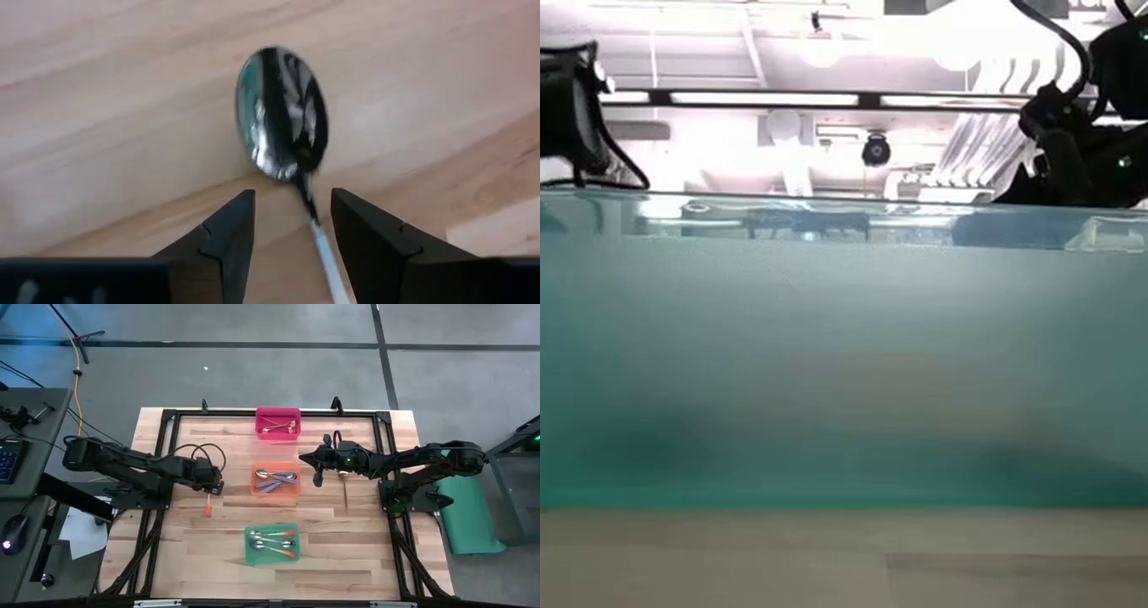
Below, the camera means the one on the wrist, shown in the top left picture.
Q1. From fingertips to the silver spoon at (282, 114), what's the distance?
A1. 3.6 centimetres

